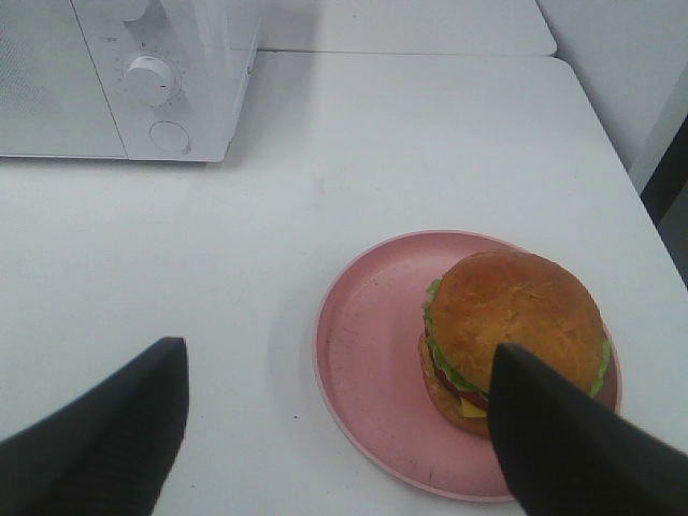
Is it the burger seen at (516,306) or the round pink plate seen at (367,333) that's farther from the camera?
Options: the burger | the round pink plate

the round pink plate

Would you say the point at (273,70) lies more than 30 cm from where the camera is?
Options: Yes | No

Yes

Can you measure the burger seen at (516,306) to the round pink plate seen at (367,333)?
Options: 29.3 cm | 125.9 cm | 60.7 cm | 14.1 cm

14.1 cm

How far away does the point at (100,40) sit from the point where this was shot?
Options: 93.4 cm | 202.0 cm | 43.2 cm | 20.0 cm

43.2 cm

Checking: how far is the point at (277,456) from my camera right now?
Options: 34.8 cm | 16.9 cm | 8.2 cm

34.8 cm

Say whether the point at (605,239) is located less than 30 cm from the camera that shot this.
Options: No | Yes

No

